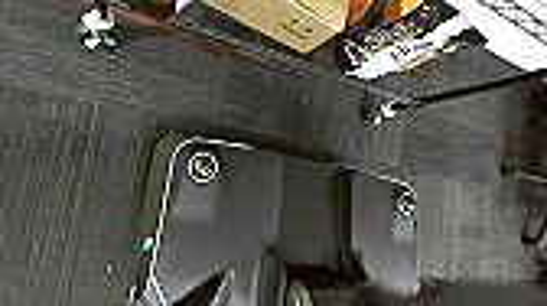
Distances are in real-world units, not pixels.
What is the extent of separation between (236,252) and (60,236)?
1.404 ft

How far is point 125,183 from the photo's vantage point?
0.716m

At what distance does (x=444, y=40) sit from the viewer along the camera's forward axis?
0.620 m

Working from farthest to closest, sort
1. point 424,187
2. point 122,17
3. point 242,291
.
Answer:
1. point 424,187
2. point 122,17
3. point 242,291

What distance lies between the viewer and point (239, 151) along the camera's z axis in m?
0.571

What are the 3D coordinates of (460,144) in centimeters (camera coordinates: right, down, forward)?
(88.3, -7.6, 134.3)

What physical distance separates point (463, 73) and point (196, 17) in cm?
129.7

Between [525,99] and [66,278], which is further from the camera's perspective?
[525,99]

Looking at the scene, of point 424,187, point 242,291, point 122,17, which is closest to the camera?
point 242,291

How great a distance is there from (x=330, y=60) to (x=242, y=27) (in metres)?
0.243

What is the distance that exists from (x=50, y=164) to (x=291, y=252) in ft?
1.862

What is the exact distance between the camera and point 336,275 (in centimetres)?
62.1

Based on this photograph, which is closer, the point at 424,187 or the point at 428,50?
the point at 428,50

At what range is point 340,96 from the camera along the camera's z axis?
103.2cm

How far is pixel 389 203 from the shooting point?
736 millimetres

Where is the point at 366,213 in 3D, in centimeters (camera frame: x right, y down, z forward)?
(23.1, 12.4, 69.6)

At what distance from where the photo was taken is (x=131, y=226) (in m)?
0.720

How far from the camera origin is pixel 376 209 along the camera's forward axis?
2.338 ft

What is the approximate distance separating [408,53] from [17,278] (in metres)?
0.998

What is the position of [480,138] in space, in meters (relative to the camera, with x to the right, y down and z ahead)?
(1.027, -0.111, 1.415)

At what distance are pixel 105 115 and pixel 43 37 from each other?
8.18 inches

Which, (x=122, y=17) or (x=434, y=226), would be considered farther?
(x=434, y=226)

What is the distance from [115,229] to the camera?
0.705 meters
